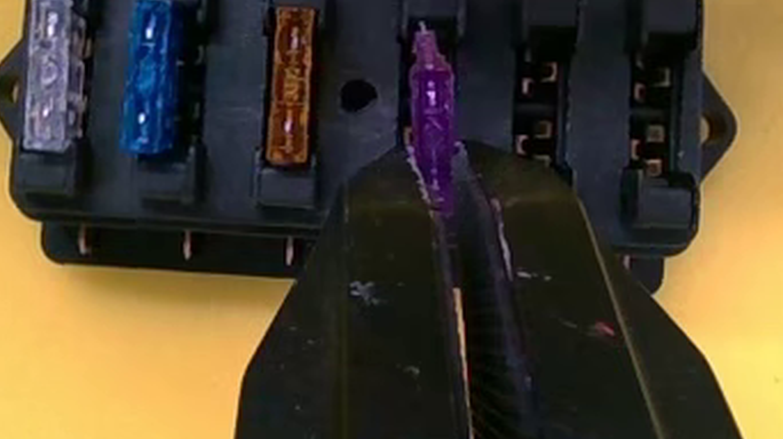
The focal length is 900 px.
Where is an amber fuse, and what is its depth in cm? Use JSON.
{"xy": [291, 83], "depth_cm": 12.4}
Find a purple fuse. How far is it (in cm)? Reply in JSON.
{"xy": [426, 136], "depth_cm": 10.0}
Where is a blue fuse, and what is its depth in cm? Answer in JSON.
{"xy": [154, 74], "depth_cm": 12.3}
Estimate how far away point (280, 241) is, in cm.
13.2
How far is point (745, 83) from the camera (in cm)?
14.2
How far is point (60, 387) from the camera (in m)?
0.14
